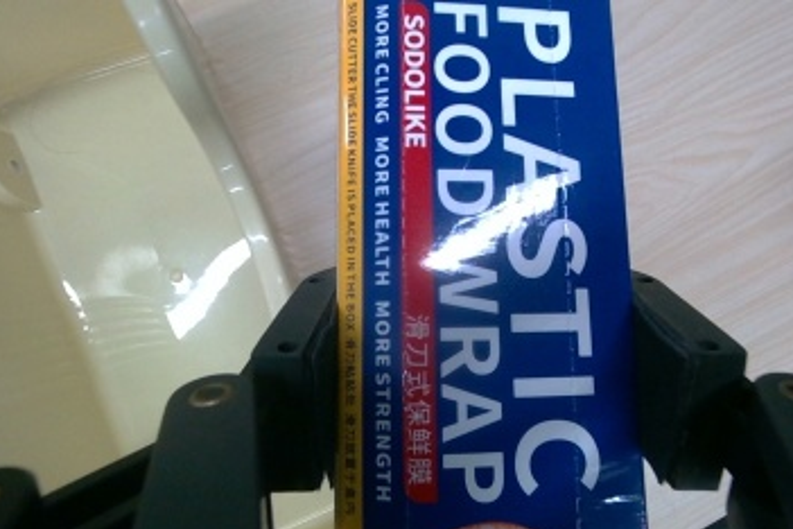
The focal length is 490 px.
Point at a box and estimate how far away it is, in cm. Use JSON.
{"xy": [491, 453], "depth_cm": 8.2}
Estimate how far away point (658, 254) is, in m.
0.363
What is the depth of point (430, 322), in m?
0.086
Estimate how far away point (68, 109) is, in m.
0.307
